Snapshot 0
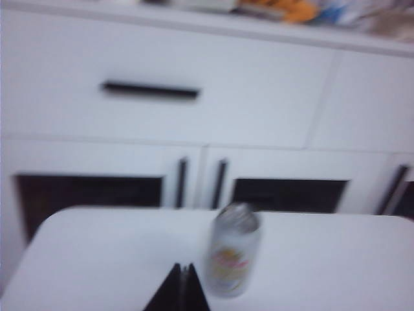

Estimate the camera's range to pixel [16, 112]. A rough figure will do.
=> 18 inches
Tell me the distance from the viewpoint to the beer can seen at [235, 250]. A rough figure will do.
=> 14 inches
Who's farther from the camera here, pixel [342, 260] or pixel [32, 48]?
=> pixel [342, 260]
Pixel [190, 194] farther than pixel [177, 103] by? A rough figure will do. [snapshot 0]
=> 4 inches
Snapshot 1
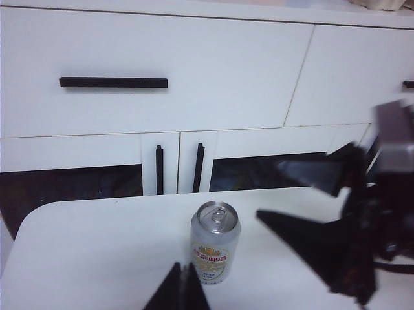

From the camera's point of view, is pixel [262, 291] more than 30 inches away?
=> no
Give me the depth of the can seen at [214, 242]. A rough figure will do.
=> 14 inches
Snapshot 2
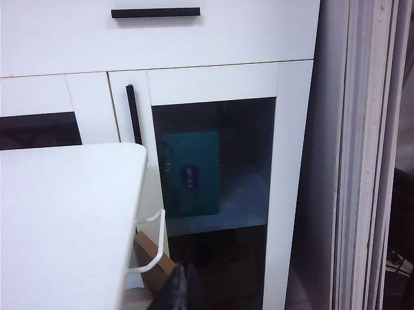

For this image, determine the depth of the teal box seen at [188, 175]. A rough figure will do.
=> 28 inches
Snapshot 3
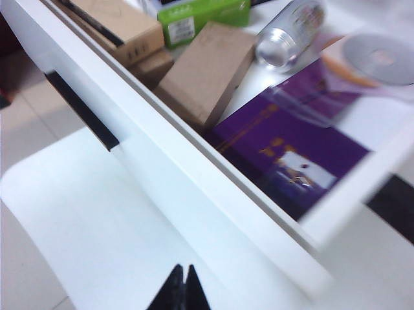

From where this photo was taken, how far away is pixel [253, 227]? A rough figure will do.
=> 7 inches
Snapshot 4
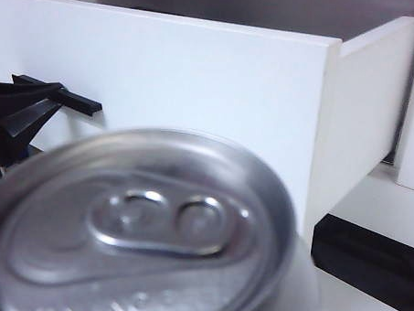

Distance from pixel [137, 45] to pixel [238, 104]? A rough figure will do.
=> 4 inches
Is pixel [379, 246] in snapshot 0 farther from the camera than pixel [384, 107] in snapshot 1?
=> yes
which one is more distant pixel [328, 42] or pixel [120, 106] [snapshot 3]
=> pixel [328, 42]
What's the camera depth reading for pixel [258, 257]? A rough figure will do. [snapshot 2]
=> 33 inches
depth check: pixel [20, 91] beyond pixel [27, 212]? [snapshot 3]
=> yes
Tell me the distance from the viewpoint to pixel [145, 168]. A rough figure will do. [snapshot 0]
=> 21 inches
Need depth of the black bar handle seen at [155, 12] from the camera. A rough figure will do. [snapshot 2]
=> 20 inches
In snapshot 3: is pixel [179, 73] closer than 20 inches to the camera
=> yes
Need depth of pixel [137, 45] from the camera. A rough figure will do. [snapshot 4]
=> 13 inches
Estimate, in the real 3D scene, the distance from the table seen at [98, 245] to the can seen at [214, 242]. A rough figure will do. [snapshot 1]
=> 8 inches
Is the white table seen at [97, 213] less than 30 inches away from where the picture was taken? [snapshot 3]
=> yes
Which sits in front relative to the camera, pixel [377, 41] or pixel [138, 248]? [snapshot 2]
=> pixel [377, 41]
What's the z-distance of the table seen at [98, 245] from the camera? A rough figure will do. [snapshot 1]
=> 18 inches
